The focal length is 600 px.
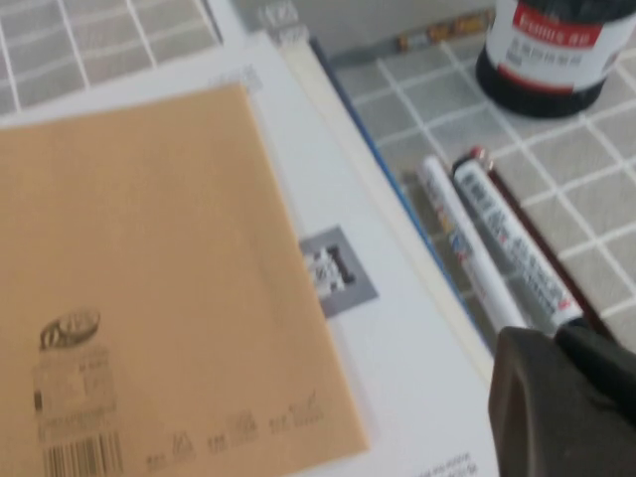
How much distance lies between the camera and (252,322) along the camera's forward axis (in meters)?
0.26

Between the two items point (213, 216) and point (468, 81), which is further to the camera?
point (468, 81)

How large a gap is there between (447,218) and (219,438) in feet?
0.58

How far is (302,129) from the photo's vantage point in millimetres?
324

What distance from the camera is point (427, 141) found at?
379mm

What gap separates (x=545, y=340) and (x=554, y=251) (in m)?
0.25

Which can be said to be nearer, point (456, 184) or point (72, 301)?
point (72, 301)

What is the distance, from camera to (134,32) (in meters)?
0.44

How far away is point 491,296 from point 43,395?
213 mm

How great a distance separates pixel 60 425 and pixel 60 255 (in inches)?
3.09

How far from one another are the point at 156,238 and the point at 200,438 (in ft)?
0.32

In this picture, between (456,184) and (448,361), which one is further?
(456,184)

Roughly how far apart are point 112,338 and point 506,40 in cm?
27.8

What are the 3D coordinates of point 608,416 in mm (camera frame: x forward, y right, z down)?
(82, 40, 23)

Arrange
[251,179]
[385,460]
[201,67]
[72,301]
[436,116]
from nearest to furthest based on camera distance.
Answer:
[385,460] < [72,301] < [251,179] < [201,67] < [436,116]

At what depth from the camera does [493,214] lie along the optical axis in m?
0.34

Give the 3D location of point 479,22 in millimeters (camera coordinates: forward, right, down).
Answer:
(427, 118, -158)

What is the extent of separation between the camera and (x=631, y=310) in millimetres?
317

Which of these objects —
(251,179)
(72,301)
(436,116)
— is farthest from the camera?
(436,116)

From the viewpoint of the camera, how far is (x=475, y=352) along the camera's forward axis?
261 mm

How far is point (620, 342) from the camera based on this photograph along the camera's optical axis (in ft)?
1.01

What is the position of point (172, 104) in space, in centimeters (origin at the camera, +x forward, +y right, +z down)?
(32.6, -7.5, -7.6)

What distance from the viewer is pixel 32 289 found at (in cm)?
26.7
